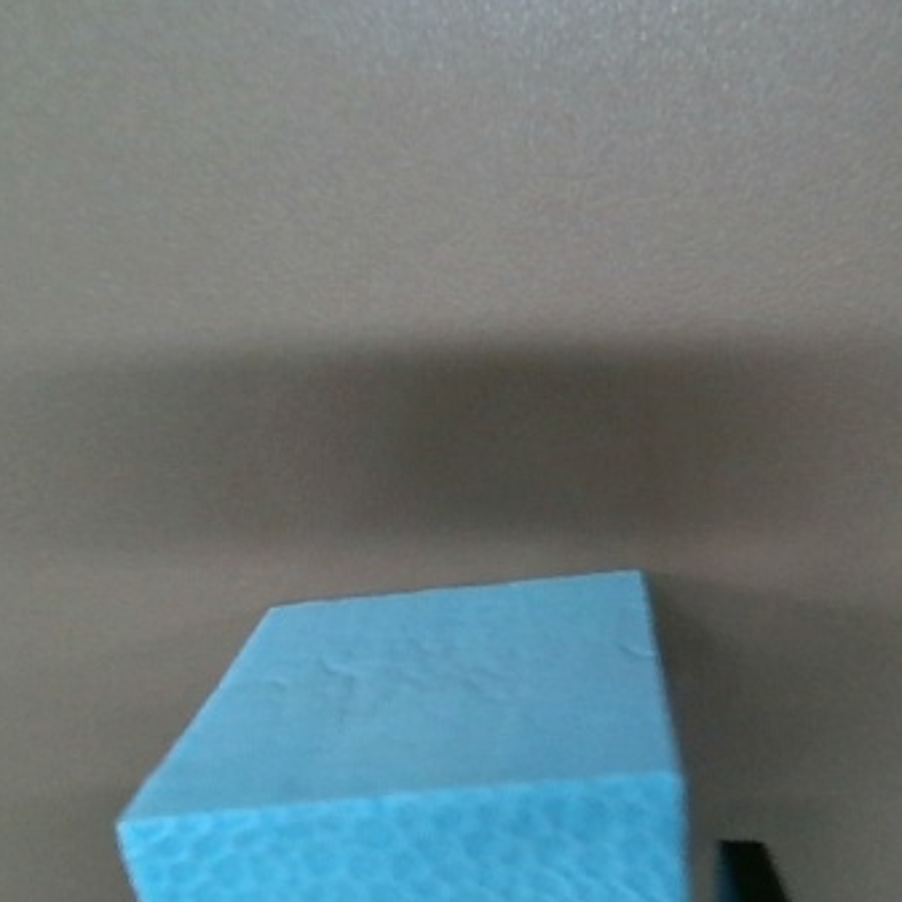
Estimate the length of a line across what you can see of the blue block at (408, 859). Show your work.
Physical span ≈ 5.7 cm
Edges: (132, 875), (682, 844)
Apparent span = √((682 - 132)² + (875 - 844)²) = 551 px
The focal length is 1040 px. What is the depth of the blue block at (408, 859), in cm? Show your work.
Depth = focal length · physical span / apparent span = 1040 · 5.7 / 551 = 10.8 cm
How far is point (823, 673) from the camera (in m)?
0.162
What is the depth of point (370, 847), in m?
0.106
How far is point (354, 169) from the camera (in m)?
0.138
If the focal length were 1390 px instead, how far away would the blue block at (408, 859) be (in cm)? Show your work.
Depth = focal length · physical span / apparent span = 1390 · 5.7 / 551 = 14.4 cm
